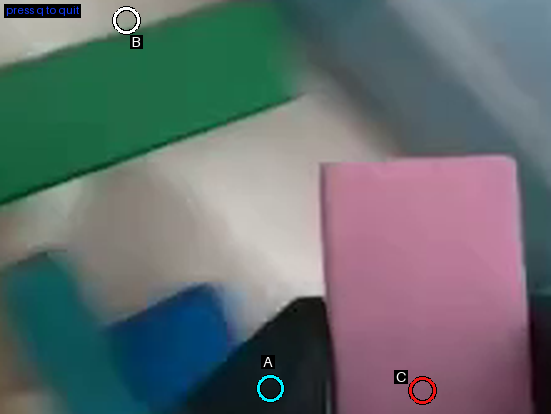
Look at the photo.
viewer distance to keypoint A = 7.8 cm.
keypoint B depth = 18.1 cm.
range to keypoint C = 9.3 cm.
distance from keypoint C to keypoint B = 11.8 cm.
